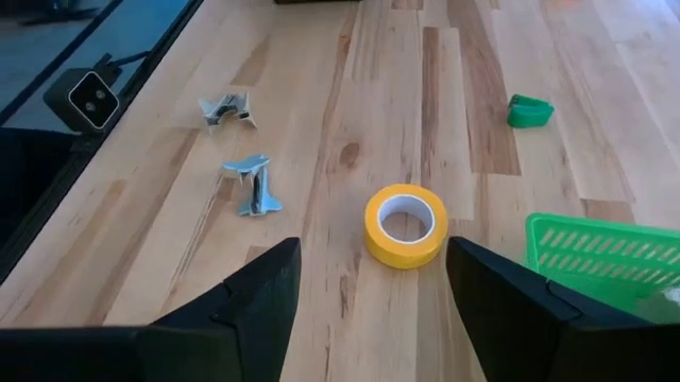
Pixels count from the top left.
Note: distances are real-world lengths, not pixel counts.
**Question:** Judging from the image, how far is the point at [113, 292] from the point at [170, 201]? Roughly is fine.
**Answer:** 84 millimeters

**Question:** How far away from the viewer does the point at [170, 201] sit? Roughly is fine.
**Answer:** 304 millimeters

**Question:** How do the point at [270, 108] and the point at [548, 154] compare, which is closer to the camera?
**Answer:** the point at [548, 154]

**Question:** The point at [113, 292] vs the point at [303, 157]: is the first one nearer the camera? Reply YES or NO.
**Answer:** YES

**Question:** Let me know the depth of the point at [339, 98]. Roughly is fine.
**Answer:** 370 millimeters

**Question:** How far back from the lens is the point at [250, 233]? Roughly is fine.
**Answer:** 283 millimeters

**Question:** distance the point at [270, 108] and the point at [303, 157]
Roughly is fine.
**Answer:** 79 millimeters

